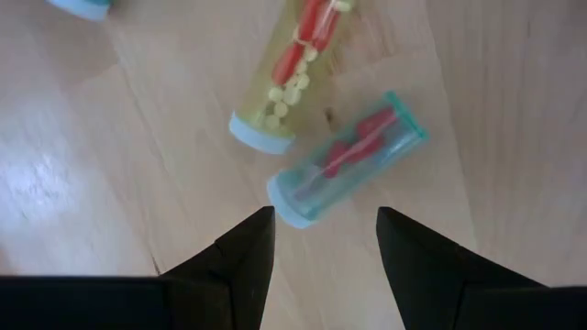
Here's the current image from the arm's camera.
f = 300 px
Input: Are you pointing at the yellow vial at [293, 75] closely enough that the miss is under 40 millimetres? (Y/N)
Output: N
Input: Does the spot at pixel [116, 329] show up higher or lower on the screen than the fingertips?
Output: In the picture, the spot at pixel [116, 329] appears lower than the fingertips.
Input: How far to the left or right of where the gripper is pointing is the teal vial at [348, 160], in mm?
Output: About 14 millimetres to the right.
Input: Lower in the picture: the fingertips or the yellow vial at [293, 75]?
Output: The fingertips are lower in the picture.
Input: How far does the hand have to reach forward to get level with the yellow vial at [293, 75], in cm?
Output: I'd say 3.9 centimetres.
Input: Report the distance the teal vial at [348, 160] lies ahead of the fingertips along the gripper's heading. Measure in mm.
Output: 31 millimetres from the fingertips.
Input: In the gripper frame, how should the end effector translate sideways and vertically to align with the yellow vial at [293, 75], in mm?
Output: Shift 12 millimetres to the left and 49 millimetres up.
